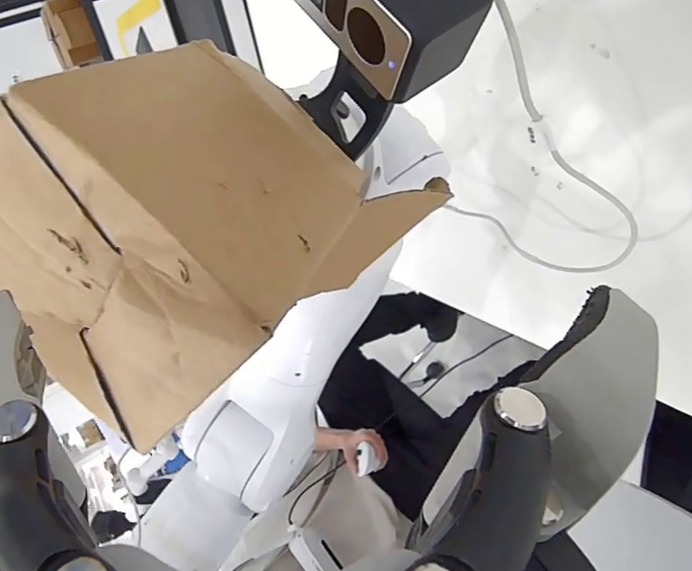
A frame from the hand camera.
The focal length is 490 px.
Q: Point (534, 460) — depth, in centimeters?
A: Point (534, 460) sits about 8.4 cm away.
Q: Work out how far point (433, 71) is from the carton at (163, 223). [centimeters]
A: Somewhere around 9.9 cm.
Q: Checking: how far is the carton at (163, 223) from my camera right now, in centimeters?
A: Estimated at 10.9 cm.
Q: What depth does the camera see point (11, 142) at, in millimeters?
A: The depth is 104 mm.
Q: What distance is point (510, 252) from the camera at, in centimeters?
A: About 43.5 cm.
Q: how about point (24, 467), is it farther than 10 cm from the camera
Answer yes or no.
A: no
